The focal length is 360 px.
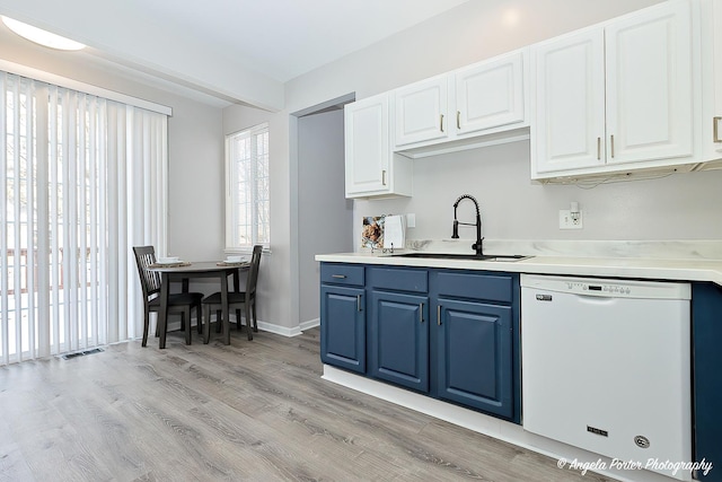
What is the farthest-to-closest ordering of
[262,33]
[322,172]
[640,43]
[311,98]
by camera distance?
[322,172], [311,98], [262,33], [640,43]

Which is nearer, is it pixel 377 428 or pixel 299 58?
pixel 377 428

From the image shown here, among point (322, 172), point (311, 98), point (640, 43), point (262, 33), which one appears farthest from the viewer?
point (322, 172)

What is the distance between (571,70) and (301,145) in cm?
283

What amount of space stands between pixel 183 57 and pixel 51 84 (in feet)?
4.41

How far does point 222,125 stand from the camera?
15.7 ft

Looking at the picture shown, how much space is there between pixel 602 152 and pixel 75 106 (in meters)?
4.37

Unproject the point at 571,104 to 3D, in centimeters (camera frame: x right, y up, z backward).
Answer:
(114, 74, -194)

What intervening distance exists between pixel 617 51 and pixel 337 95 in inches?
89.6

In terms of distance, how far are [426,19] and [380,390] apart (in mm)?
2791

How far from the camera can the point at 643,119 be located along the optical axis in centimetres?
175

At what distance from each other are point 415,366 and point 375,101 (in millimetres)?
1947

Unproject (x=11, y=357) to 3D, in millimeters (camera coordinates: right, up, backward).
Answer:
(-3006, -1000, -3082)

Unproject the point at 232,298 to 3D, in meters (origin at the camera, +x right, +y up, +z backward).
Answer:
(-1.38, -0.62, -3.85)

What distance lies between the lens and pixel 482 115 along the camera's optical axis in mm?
2236

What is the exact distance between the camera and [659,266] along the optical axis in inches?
59.8

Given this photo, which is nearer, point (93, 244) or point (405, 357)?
point (405, 357)

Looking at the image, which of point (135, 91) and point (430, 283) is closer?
point (430, 283)

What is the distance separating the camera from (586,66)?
1.89 metres

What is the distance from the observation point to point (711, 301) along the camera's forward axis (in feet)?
4.59

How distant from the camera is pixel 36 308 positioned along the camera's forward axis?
3.19m

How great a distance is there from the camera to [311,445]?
6.20ft

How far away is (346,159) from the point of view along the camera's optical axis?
9.75 feet
